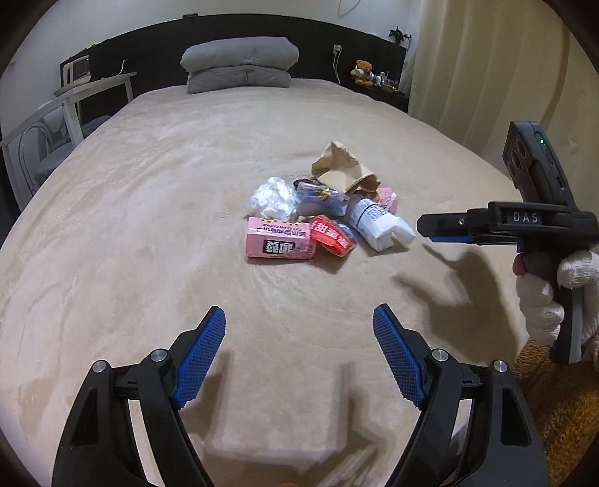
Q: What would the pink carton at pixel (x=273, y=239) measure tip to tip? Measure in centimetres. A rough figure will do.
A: I'd put the pink carton at pixel (x=273, y=239) at 6 cm.
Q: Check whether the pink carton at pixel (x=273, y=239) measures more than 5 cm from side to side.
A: No.
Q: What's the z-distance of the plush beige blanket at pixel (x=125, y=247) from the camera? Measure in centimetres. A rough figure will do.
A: That's 19 cm.
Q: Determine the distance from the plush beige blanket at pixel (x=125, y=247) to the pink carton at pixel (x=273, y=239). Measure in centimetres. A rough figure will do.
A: About 16 cm apart.
